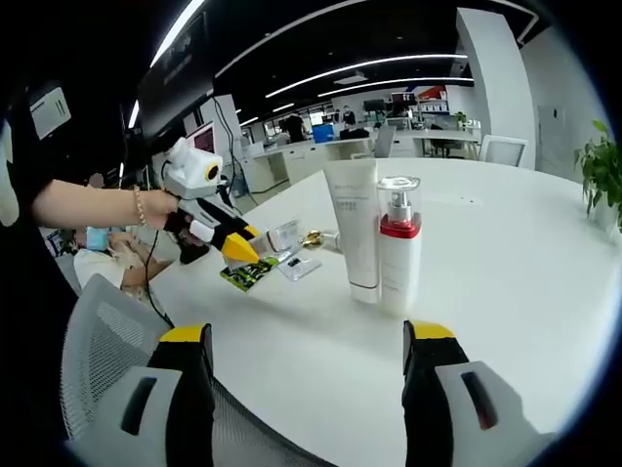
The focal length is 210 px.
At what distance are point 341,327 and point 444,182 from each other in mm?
619

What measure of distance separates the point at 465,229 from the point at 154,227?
1.875 ft

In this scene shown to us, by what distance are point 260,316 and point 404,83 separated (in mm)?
6543

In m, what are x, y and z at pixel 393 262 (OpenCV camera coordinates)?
(0.084, 0.029, 0.198)

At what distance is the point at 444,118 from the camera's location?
107.26 inches

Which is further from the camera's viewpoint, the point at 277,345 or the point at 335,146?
the point at 335,146

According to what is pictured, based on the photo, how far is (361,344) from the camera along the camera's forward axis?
0.215 metres

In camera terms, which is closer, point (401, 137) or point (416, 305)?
point (416, 305)

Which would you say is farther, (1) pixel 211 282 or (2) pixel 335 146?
(2) pixel 335 146

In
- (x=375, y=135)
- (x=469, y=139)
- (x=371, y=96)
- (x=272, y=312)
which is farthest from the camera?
(x=371, y=96)

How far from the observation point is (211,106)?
3.777 metres

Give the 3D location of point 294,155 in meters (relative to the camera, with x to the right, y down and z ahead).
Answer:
(-0.246, -1.164, 2.938)

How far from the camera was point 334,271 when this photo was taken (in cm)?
34.9

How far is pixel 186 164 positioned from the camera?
0.231 meters

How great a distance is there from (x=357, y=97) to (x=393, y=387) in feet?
20.451

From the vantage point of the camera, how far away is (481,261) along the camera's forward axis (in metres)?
0.259

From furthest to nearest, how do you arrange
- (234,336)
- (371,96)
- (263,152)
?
(371,96) > (263,152) > (234,336)

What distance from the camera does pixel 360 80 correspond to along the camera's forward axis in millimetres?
4549

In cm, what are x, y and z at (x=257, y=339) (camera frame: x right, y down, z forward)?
(-7.4, 14.6, 25.2)

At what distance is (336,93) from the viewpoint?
4879 millimetres

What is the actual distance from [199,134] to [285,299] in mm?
740

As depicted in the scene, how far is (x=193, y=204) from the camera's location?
25.1 cm

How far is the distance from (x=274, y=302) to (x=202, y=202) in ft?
0.630
